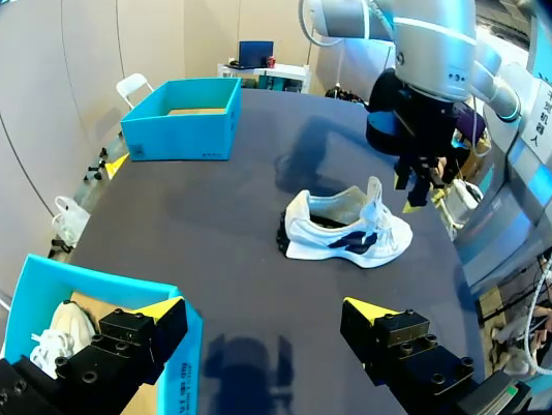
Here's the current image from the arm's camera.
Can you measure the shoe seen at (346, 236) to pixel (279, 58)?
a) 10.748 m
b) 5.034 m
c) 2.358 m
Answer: c
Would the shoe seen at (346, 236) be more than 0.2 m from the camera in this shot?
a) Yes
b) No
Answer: a
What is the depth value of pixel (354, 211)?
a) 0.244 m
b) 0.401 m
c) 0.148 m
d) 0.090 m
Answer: b
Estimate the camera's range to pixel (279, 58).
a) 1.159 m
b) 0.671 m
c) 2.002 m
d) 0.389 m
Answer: c
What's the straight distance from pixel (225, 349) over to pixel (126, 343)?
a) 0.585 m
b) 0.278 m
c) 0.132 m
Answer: b
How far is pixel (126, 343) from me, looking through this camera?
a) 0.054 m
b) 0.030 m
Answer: a
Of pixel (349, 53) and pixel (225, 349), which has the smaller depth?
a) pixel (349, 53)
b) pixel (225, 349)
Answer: b
